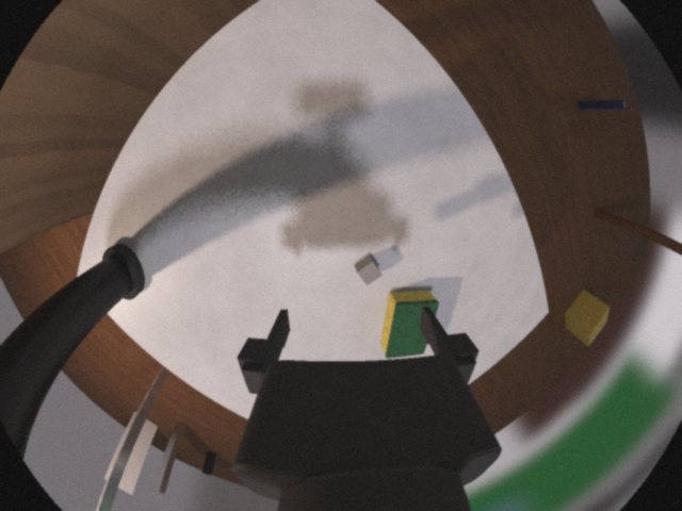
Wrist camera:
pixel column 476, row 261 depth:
0.31 meters
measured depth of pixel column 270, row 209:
0.26 meters
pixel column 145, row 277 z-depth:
0.27 meters
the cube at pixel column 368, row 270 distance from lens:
0.28 meters
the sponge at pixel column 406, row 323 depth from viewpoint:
0.29 meters
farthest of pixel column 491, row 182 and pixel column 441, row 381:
Pixel column 491, row 182
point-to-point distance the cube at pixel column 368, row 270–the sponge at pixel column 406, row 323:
0.09 meters
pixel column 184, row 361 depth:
0.33 meters
